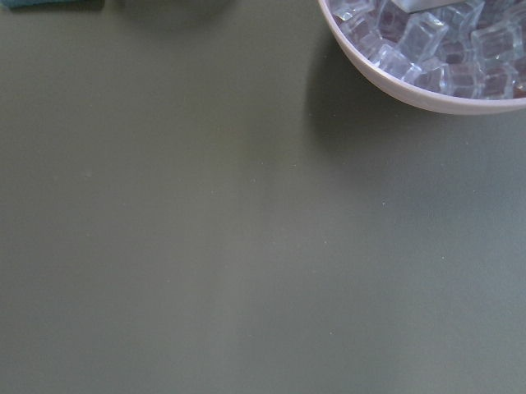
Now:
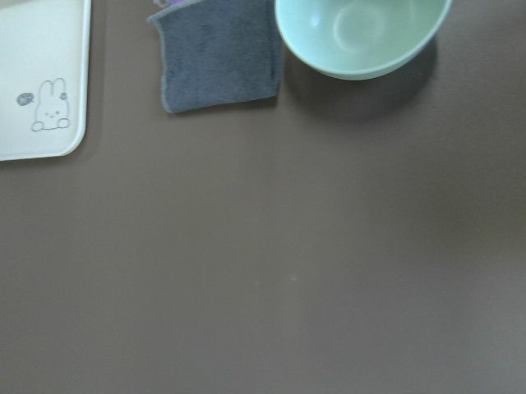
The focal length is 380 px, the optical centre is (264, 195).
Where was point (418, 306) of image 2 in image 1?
[192, 203]
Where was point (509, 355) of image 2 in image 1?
[258, 249]
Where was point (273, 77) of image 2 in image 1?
out of view
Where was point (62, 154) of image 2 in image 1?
out of view
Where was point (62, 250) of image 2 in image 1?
out of view
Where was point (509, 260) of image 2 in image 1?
[272, 165]
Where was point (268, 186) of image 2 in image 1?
[82, 84]
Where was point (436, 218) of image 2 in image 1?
[220, 124]
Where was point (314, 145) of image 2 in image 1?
[128, 49]
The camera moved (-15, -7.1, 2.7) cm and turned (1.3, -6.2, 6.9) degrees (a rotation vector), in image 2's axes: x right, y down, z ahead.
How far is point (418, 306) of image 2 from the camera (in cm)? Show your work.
Match in image 1: (192, 203)
Lens distortion: small
Corrected for the turn = (192, 203) rotated by (-1.3, 6.2, -6.9) degrees = (236, 217)
Disparity in x = 236 - 418 = -182 px
Pixels from centre = 236 - 264 = -28 px
Depth = (focal length * move right - pixels from centre * move ahead) / disparity = (380 * (-15) - (-28) * 2.7) / (-182) = (-5700 - (-75.6)) / (-182) = -5624.4 / (-182) = 30.9 cm
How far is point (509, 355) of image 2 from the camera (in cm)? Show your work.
Match in image 1: (258, 249)
Lens distortion: small
Corrected for the turn = (258, 249) rotated by (-1.3, 6.2, -6.9) degrees = (306, 256)
Disparity in x = 306 - 509 = -203 px
Pixels from centre = 306 - 264 = 42 px
Depth = (focal length * move right - pixels from centre * move ahead) / disparity = (380 * (-15) - 42 * 2.7) / (-203) = (-5700 - 113.4) / (-203) = -5813.4 / (-203) = 28.6 cm
